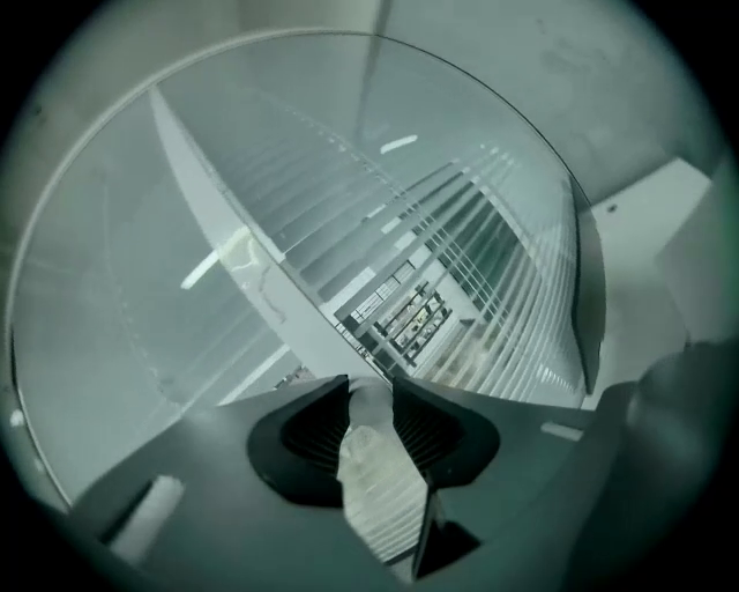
farther of the spot at pixel x=450, y=263 and the spot at pixel x=366, y=318: the spot at pixel x=450, y=263
camera distance difference the spot at pixel x=372, y=275 vs the spot at pixel x=342, y=363: 2.2 inches
est. distance the spot at pixel x=286, y=208 to the spot at pixel x=372, y=275: 4.6 inches
the spot at pixel x=286, y=208 depth: 6.5 inches
the spot at pixel x=450, y=263–the spot at pixel x=342, y=363 distance: 6.7 inches
spatial distance the spot at pixel x=514, y=393 to the spot at pixel x=366, y=318: 9.5 inches
lens-to-spot at pixel x=283, y=152 distance: 6.9 inches
lens-to-spot at pixel x=514, y=393 distance: 7.3 inches
